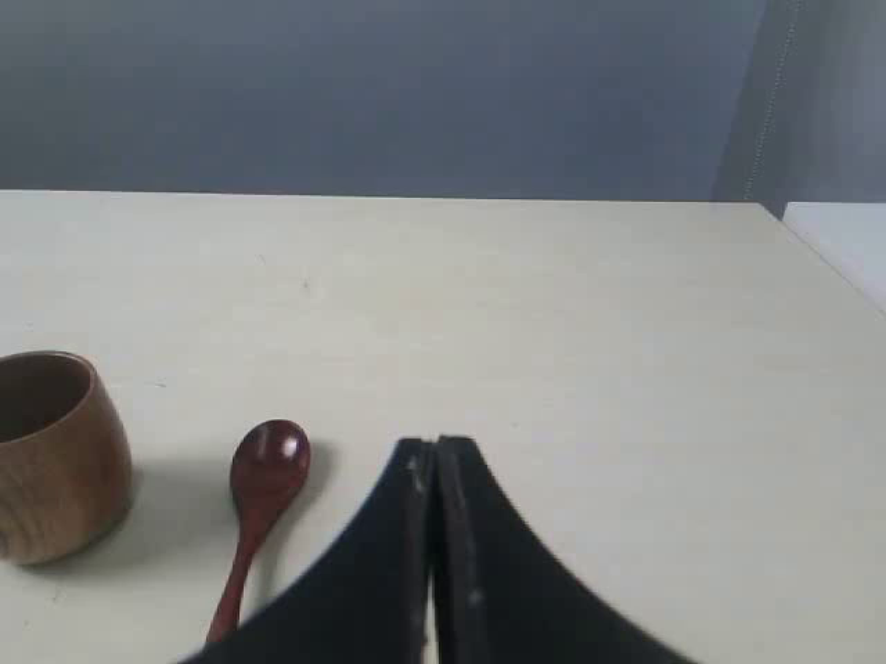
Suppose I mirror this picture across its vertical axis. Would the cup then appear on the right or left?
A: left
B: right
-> B
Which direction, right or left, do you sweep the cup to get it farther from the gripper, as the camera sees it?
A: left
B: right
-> A
